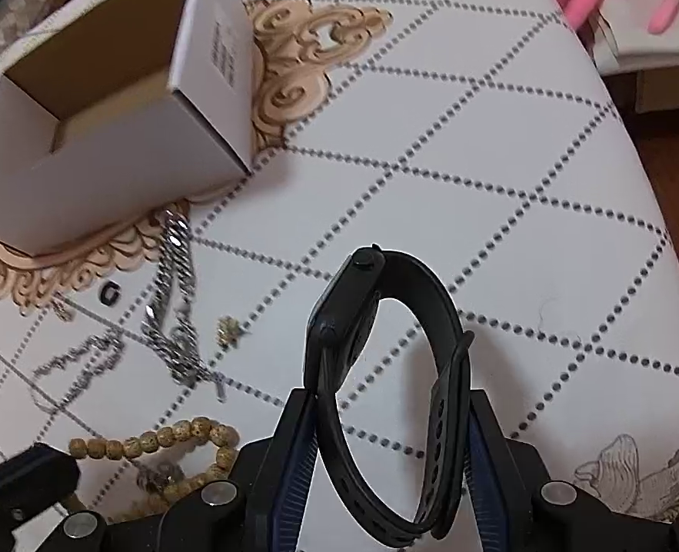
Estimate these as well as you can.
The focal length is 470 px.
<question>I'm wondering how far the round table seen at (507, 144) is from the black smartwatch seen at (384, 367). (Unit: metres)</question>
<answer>0.112 metres</answer>
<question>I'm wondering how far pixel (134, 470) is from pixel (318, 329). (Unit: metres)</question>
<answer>0.151 metres</answer>
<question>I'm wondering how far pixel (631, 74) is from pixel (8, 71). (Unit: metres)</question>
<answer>0.669 metres</answer>
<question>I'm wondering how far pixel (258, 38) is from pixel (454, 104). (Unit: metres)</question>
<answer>0.137 metres</answer>
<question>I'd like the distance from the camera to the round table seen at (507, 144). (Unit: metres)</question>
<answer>0.197 metres</answer>
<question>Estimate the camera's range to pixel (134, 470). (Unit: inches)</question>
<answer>8.0 inches</answer>
